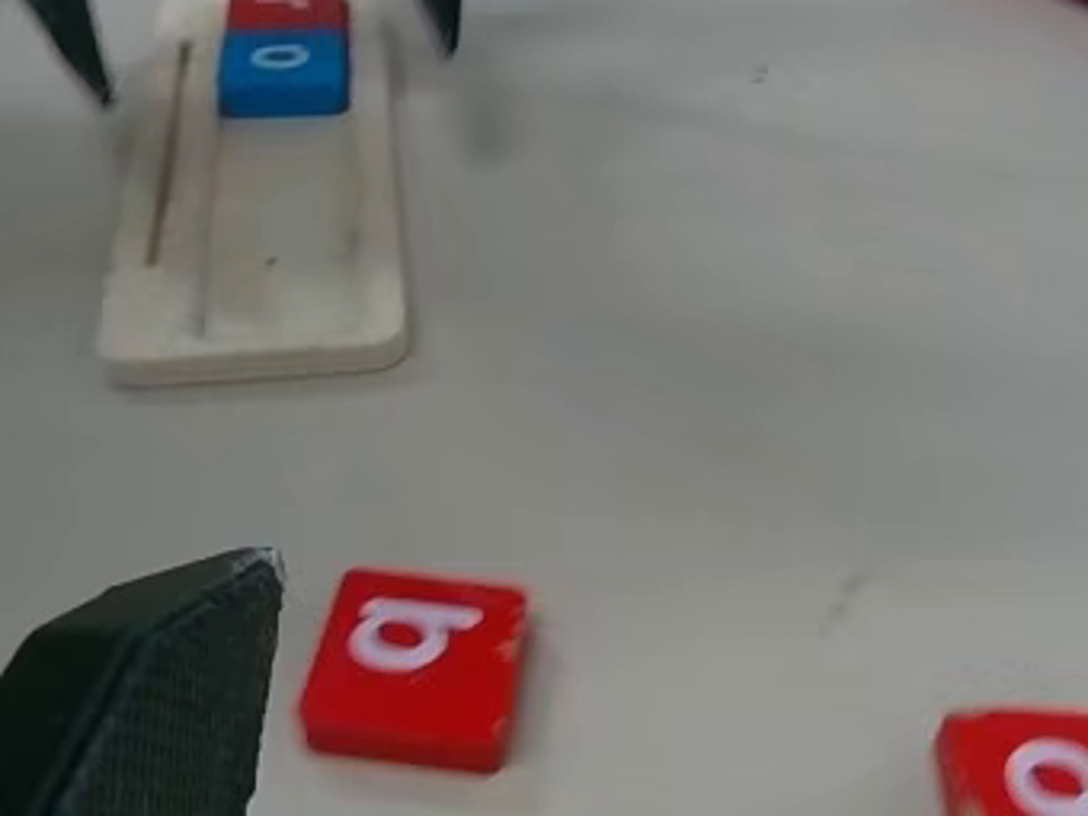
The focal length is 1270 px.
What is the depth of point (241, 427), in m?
0.230
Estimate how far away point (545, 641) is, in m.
0.196
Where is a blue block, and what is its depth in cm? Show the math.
Pixel: (270, 72)
Opposite edges: (219, 75), (347, 75)
Size in the image = 347 - 219 = 128 px
Real size ≈ 3.1 cm
Depth = focal length × real size / size in the image = 1270 × 3.1 / 128 = 30.8 cm
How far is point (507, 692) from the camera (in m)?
0.183
